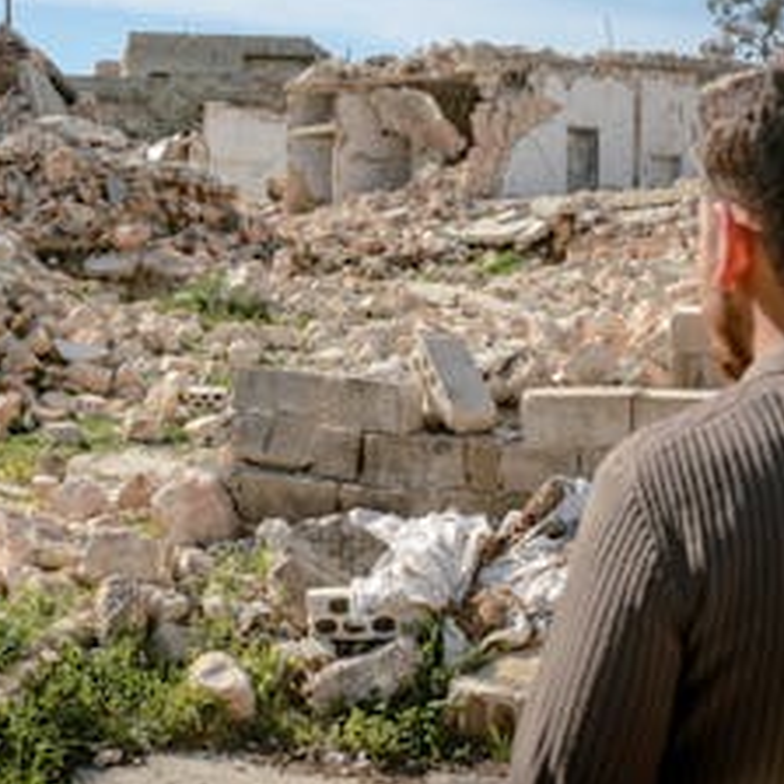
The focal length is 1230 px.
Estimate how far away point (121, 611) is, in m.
4.60
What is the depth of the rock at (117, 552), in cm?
527.3
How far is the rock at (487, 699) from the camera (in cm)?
410.5
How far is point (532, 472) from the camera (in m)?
6.00
